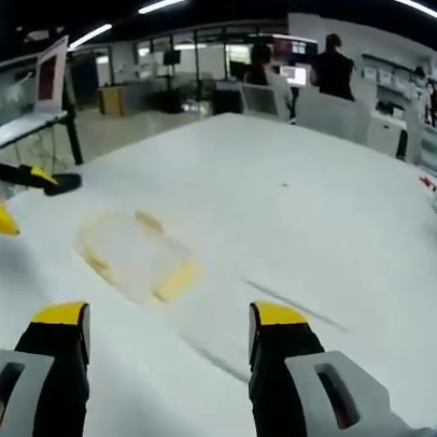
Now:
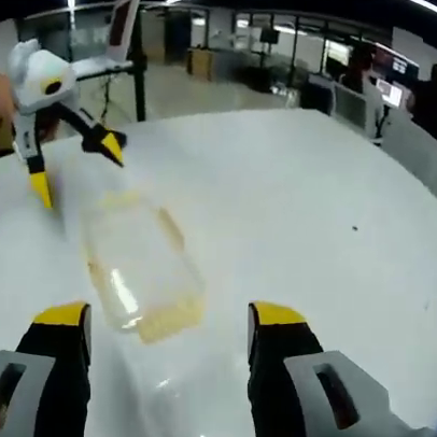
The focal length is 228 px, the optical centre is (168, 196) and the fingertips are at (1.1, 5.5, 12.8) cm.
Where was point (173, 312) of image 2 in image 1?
[175, 278]
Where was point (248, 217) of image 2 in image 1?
[203, 202]
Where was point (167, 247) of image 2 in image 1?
[151, 236]
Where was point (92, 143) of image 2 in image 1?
[52, 189]
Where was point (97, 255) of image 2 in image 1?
[97, 260]
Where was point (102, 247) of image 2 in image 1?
[100, 251]
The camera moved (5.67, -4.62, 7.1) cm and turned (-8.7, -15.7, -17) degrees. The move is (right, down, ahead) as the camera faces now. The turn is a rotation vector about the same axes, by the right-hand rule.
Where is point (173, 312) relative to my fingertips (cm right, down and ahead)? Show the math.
Same point in image 1: (175, 278)
Lens distortion: too large to triangulate
Depth: about 20.5 cm
Right of the camera: about 0.4 cm
Down from the camera: about 11.4 cm
From the fingertips = (right, down, depth) - fingertips = (0.4, 11.4, 20.5) - (1.1, 5.5, 12.8) = (-0.7, 5.9, 7.7) cm
If I closed now, would that point be between the fingertips? no
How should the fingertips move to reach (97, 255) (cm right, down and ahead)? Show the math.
Same point in image 1: (97, 260)
Lens distortion: small
Corrected for the turn = (97, 260) rotated by (8.7, 15.7, 17) degrees = (152, 209)
Parallax in x = 152 - 97 = 55 px
Pixels from centre = 152 - 168 = -16 px
Depth = (focal length * move right - pixels from centre * move ahead) / parallax = (228 * 5.67 - (-16) * 7.1) / 55 = (1292.76 - (-113.6)) / 55 = 1406.36 / 55 = 25.6 cm
Right of the camera: about -8.5 cm
Down from the camera: about 7.0 cm
From the fingertips = (right, down, depth) - fingertips = (-8.5, 7.0, 25.6) - (1.1, 5.5, 12.8) = (-9.6, 1.5, 12.8) cm
If I closed now, would that point be between the fingertips? no
